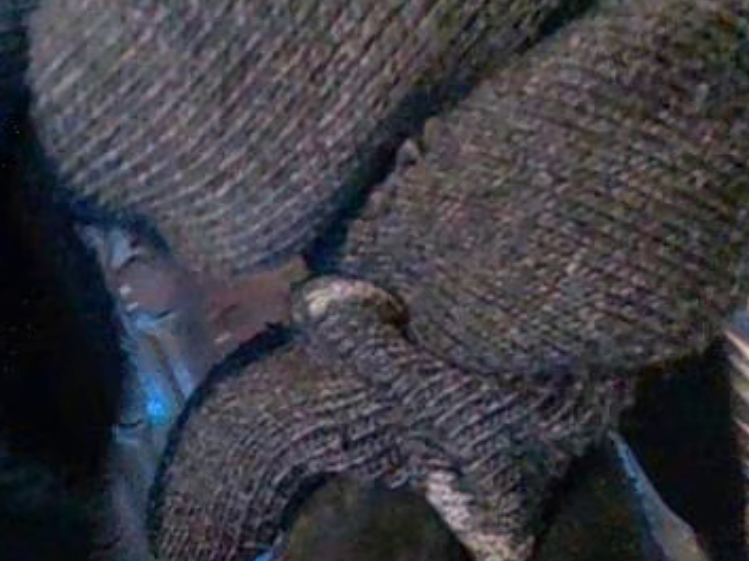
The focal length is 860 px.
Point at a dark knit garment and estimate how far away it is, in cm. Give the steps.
Location: (551, 244)
Edge pixels: (391, 177), (632, 377)
Size in pixels = sqrt((632 - 391)^2 + (377 - 177)^2) = 313 px
Real size: about 2.2 cm
Depth = focal length * real size / size in pixels = 860 * 2.2 / 313 = 6.0 cm
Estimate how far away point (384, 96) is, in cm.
5.7
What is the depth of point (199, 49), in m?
0.06
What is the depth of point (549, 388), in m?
0.06
